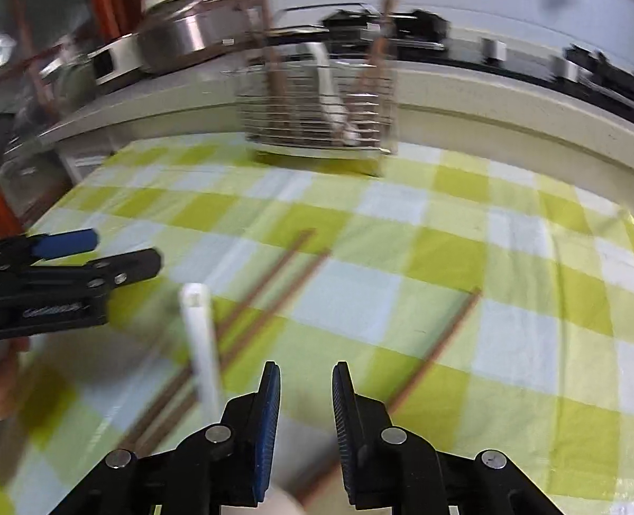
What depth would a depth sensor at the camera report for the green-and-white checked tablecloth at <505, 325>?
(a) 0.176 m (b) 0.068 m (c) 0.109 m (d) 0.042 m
a

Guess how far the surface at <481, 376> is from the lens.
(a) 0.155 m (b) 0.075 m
a

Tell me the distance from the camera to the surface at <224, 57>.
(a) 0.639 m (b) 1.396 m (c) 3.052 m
a

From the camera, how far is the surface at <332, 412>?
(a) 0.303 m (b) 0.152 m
b

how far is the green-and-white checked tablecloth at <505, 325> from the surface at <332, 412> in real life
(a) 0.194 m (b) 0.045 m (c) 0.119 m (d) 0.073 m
c

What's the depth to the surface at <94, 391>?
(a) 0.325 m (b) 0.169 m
b

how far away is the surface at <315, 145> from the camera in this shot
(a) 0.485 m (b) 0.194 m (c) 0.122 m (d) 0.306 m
d

